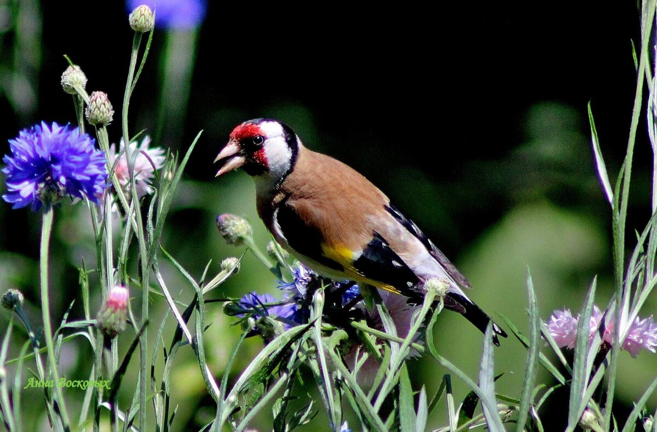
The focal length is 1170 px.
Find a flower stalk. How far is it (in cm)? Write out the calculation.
Position in the image: (46, 313)
Edges: (42, 215), (64, 427)
Apparent span = √((64 - 42)² + (427 - 215)²) = 213 px
Actual span ≈ 7.8 cm
Depth = focal length · actual span / apparent span = 1170 · 7.8 / 213 = 42.8 cm
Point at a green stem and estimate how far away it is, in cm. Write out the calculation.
Position in the image: (137, 228)
Edges: (137, 31), (144, 428)
Apparent span = √((144 - 137)² + (428 - 31)²) = 397 px
Actual span ≈ 15.2 cm
Depth = focal length · actual span / apparent span = 1170 · 15.2 / 397 = 44.8 cm
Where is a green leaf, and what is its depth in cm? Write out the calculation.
Position in the image: (530, 358)
Edges: (522, 431), (528, 268)
Apparent span = √((528 - 522)² + (431 - 268)²) = 163 px
Actual span ≈ 5.8 cm
Depth = focal length · actual span / apparent span = 1170 · 5.8 / 163 = 41.6 cm
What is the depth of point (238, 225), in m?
0.58
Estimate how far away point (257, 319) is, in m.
0.51
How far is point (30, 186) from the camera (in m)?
0.49
